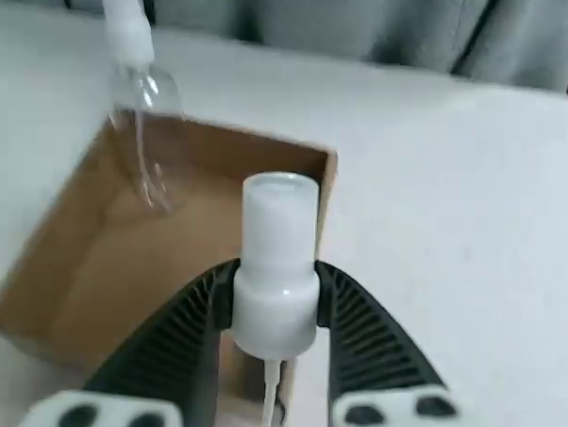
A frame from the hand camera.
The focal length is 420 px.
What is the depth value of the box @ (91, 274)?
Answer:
Its depth is about 0.284 m.
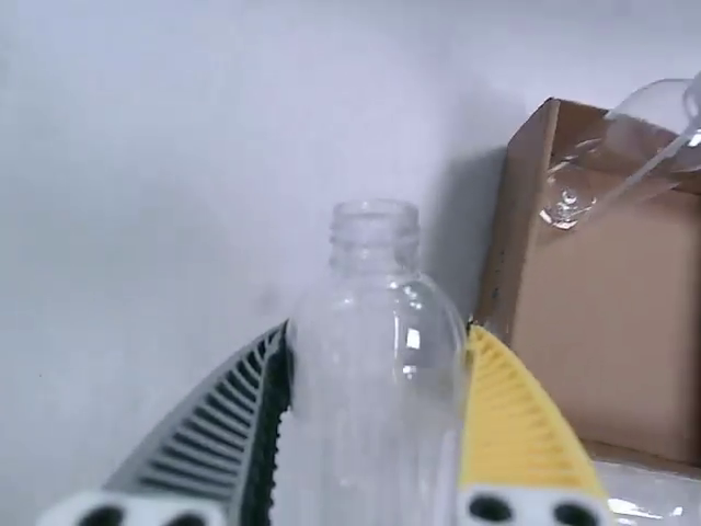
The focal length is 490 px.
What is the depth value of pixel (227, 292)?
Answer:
Its depth is about 0.250 m.
